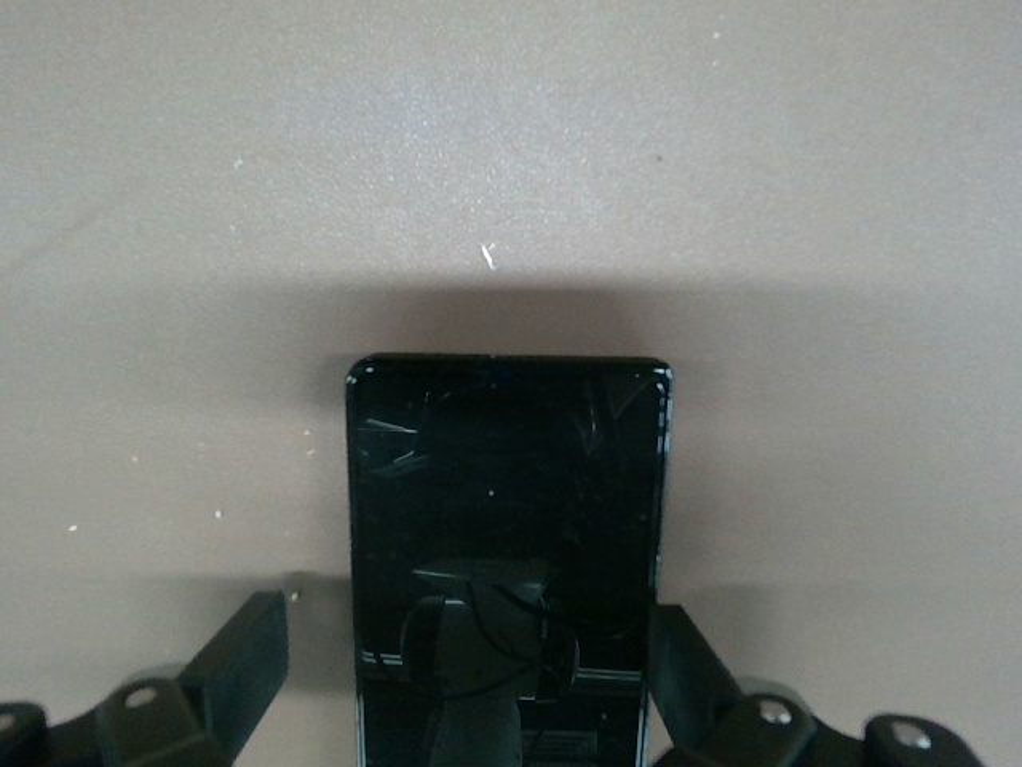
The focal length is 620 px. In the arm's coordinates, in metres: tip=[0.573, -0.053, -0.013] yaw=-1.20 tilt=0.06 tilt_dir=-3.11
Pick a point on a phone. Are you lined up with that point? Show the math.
Phone: pixel (505, 475)
Where the gripper would land: (474, 611)
Error right in the image ≈ 0.010 m
Error up in the image ≈ 0.044 m
Image right, in the arm's axes = (cos(yaw), sin(yaw)) = (cos(-1.20), sin(-1.20)) = (0.362, -0.932)
Image up, in the arm's axes = (-sin(yaw), cos(yaw)) = (0.932, 0.362)
Move = error right * image right + error up * image up = 0.010 * (0.362, -0.932) + 0.044 * (0.932, 0.362) = (0.045, 0.007) m
Goal = tip + move = (0.573, -0.053) + (0.045, 0.007) = (0.618, -0.046) m
Length of the move = sqrt(0.045^2 + 0.007^2) = 0.046 m
Lined up (within 0.02 m)? 0.046 >= 0.02, so no
